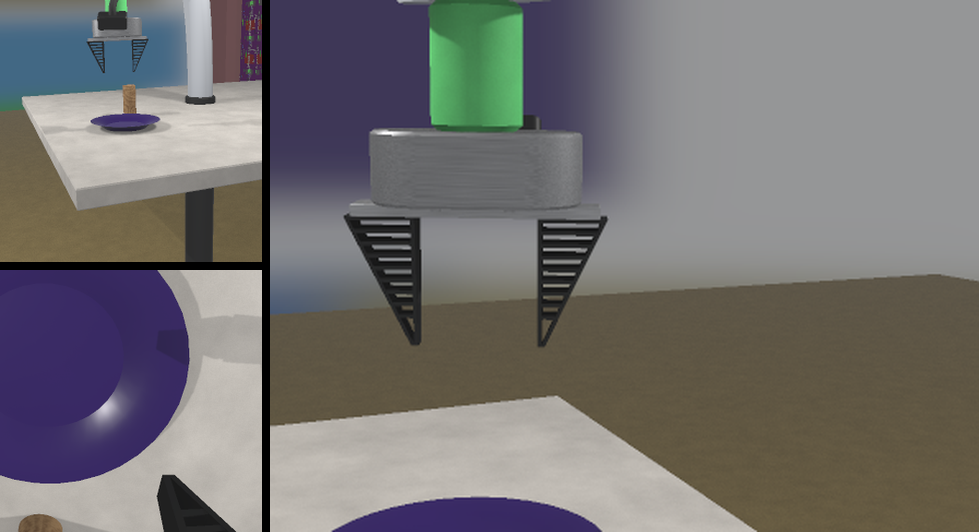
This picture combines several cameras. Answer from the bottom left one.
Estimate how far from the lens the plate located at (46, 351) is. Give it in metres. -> Roughly 0.211 m from the viewpoint.
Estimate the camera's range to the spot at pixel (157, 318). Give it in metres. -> The spot at pixel (157, 318) sits about 0.200 m away.
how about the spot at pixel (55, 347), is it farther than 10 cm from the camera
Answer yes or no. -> Yes.
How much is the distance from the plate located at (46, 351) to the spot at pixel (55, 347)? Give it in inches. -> 0.2 in or so.
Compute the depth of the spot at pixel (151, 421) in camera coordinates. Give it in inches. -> 9.0 in from the camera.
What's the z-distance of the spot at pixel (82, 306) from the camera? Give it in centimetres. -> 20.2 cm or so.
